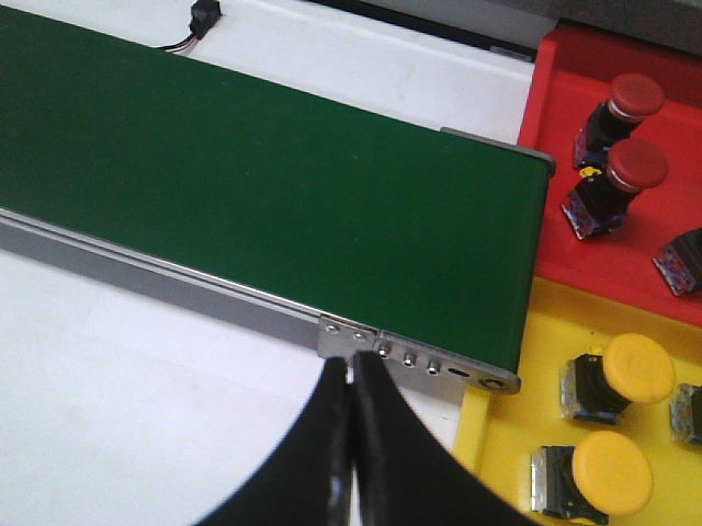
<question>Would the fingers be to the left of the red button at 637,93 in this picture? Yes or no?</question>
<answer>Yes.</answer>
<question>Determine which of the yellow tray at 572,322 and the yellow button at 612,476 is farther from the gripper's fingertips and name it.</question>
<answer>The yellow tray.</answer>
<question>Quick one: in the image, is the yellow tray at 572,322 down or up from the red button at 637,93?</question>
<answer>Down.</answer>
